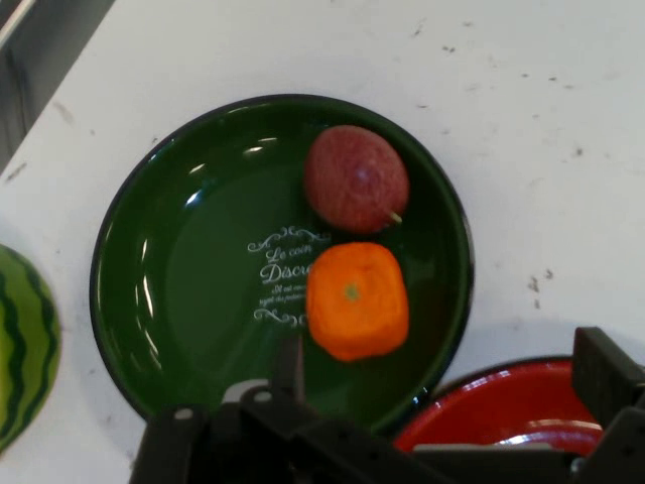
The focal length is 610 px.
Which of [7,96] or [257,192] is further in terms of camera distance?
[7,96]

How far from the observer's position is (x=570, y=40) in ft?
1.364

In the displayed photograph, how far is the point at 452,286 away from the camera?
34.3 cm

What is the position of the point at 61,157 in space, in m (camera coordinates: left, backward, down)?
(0.184, -0.434, -0.059)

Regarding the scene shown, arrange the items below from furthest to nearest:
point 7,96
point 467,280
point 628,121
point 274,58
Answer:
point 7,96, point 274,58, point 628,121, point 467,280

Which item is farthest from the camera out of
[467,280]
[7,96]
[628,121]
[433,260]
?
[7,96]

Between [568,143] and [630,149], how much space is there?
3.6cm

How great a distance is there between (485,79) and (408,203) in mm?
109

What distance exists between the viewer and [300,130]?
15.83 inches

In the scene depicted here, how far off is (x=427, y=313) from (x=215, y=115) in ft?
0.600

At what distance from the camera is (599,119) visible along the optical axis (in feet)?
1.290

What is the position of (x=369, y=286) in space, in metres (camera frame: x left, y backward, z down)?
(-0.025, -0.323, 0.024)

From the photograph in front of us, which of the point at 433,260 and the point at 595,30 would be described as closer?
the point at 433,260

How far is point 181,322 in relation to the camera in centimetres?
37.8

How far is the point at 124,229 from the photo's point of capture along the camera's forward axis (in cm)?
38.1

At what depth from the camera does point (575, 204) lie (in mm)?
376

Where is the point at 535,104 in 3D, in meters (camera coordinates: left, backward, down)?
(-0.139, -0.403, -0.090)

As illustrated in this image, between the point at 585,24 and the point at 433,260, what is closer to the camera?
the point at 433,260

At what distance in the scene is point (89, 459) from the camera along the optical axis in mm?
357

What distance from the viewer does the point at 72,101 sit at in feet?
1.476

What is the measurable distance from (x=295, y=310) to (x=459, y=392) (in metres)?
0.111

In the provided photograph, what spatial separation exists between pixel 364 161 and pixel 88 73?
24.3 centimetres

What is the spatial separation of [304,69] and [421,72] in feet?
0.270
